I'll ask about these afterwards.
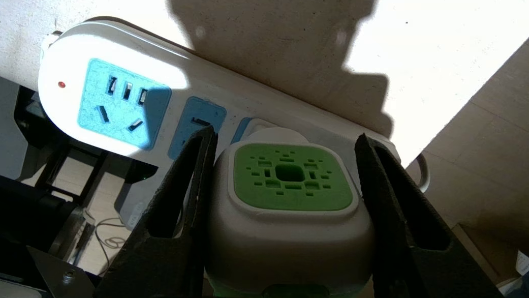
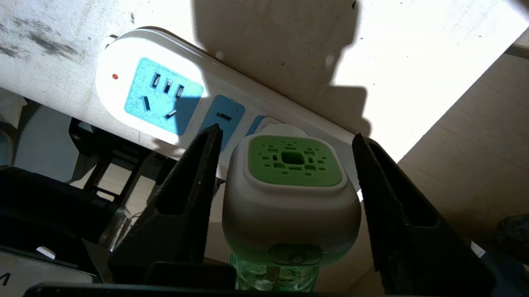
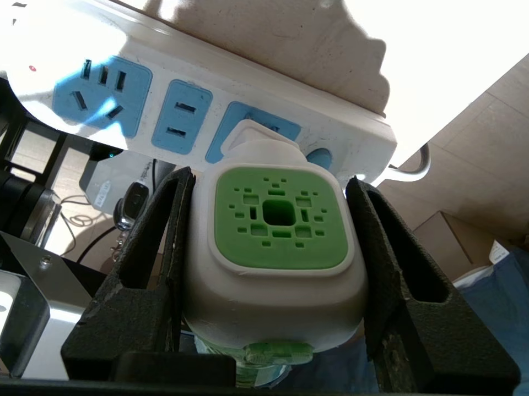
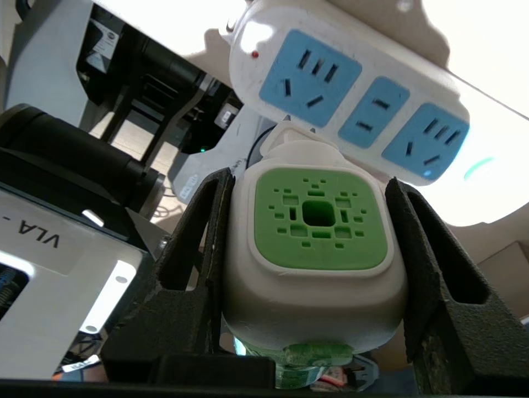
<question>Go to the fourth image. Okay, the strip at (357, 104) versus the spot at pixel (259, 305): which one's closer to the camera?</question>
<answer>The spot at pixel (259, 305)</answer>
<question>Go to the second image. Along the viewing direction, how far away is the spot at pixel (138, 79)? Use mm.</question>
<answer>166mm</answer>
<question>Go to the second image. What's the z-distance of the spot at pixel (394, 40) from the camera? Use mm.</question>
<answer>165mm</answer>
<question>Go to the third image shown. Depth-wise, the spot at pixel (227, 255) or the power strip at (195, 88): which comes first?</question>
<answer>The spot at pixel (227, 255)</answer>
